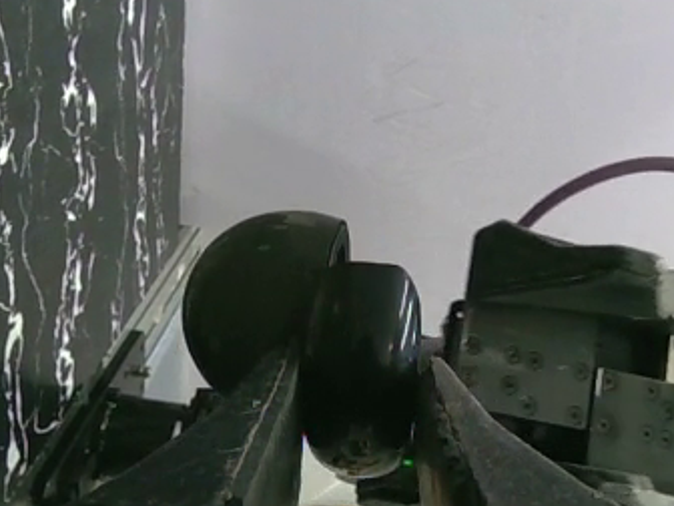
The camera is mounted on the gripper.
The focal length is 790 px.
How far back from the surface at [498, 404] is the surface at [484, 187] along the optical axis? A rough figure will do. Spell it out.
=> Fifty-one centimetres
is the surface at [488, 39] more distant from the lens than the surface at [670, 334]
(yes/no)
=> Yes
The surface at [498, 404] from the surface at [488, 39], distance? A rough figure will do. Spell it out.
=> Fifty-one centimetres
